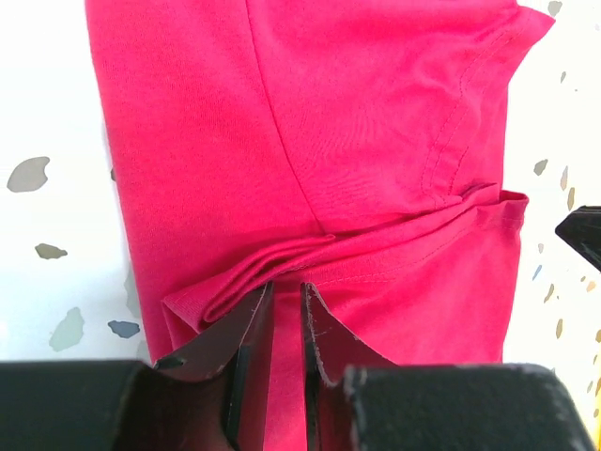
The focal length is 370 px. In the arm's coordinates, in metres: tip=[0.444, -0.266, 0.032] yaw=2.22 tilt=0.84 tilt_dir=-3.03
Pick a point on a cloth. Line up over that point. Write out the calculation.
Cloth: at (314, 141)
Where the gripper would land: (281, 286)
Offset right in the image ≈ 0.016 m
Offset up in the image ≈ 0.059 m
Image right, in the arm's axes = (cos(yaw), sin(yaw)) = (cos(2.22), sin(2.22)) = (-0.605, 0.797)
Image up, in the arm's axes = (-sin(yaw), cos(yaw)) = (-0.797, -0.605)
Move = offset right * image right + offset up * image up = 0.016 * (-0.605, 0.797) + 0.059 * (-0.797, -0.605) = (-0.057, -0.023) m
Goal = tip + move = (0.444, -0.266) + (-0.057, -0.023) = (0.387, -0.289) m
Length of the move = sqrt((-0.057)^2 + (-0.023)^2) = 0.061 m
Lined up before the move (within 0.02 m)? 0.061 >= 0.02, so no
